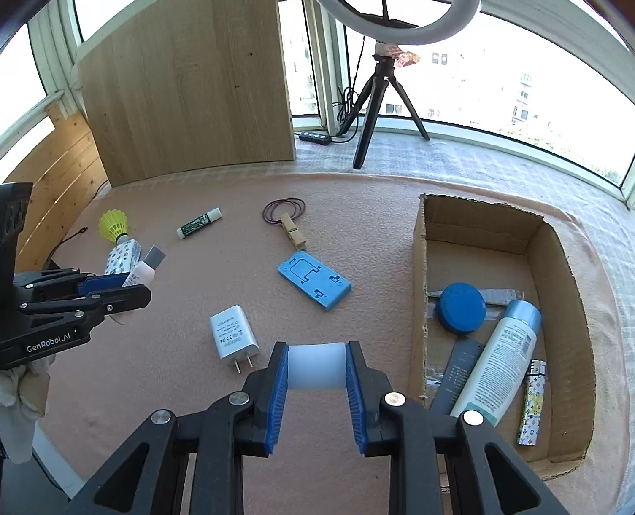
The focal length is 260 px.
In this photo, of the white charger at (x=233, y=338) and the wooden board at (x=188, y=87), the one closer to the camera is the white charger.
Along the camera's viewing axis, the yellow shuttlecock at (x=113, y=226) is 0.345 m out.
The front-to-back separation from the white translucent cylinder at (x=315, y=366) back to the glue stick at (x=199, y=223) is 0.235 m.
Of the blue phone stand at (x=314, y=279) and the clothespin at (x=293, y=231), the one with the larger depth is the clothespin.
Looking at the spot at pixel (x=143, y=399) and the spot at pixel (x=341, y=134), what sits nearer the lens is the spot at pixel (x=143, y=399).
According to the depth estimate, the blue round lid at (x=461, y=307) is 0.211 m from the camera.
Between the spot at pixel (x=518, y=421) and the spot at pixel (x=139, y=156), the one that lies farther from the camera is the spot at pixel (x=139, y=156).
